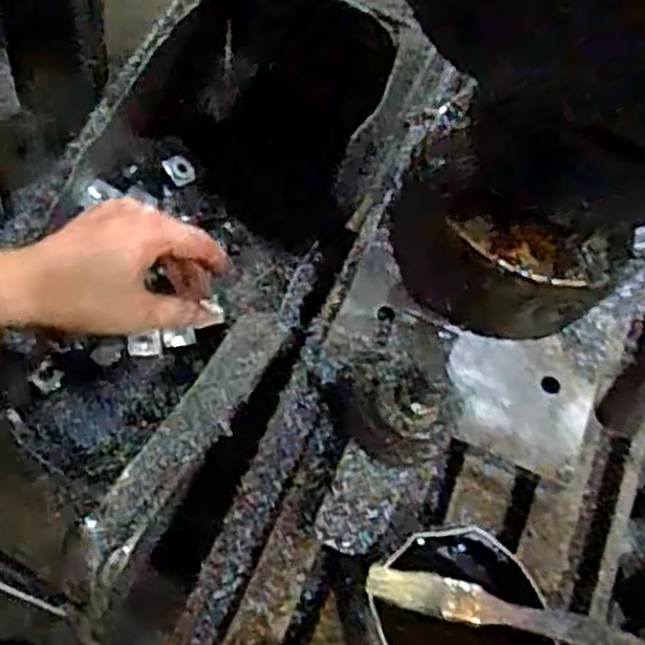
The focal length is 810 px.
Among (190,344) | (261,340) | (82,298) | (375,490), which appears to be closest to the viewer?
(82,298)

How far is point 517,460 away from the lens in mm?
555

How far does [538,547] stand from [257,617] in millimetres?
192

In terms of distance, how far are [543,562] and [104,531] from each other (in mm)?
286

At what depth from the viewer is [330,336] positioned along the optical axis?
57.5 centimetres

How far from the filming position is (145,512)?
495 mm

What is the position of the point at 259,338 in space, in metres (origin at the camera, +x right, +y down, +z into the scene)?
(-0.045, 0.011, 0.558)

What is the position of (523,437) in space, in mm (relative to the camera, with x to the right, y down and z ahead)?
(127, 74, 553)

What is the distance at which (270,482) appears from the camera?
1.782 feet

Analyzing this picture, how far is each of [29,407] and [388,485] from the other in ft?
1.074

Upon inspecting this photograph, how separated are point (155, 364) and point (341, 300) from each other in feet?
0.653

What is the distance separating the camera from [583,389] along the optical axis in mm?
585

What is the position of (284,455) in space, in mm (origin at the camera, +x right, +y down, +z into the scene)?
(-28, 90, 552)

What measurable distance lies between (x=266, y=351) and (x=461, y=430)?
0.139 m

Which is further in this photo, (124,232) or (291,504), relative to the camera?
(291,504)

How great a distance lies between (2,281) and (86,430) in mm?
307

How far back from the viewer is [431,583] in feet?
1.538

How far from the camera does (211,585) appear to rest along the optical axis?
50.7 cm

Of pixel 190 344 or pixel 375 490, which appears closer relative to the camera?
pixel 375 490

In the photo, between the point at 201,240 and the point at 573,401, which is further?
the point at 573,401

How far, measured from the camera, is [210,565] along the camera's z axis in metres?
0.509

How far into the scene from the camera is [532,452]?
1.813 ft

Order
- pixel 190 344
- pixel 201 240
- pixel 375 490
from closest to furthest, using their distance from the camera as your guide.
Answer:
pixel 201 240, pixel 375 490, pixel 190 344
